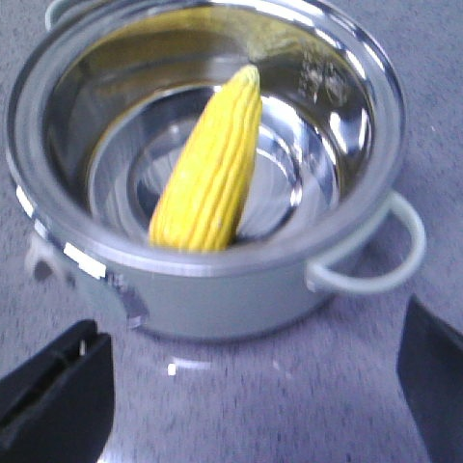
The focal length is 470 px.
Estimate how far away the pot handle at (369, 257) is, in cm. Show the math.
Actual size ~ 3.4 cm
Opposite edges: (351, 235), (393, 287)
Apparent size = sqrt((393 - 351)**2 + (287 - 235)**2) = 67 px
Distance = focal length * actual size / apparent size = 470 * 3.4 / 67 = 23.9 cm
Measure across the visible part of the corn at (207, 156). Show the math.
Actual size ~ 5.0 cm
Opposite edges: (183, 150), (253, 169)
Apparent size = sqrt((253 - 183)**2 + (169 - 150)**2) = 73 px
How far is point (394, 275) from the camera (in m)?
0.246
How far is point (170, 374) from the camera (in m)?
0.336
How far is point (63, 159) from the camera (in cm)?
30.3
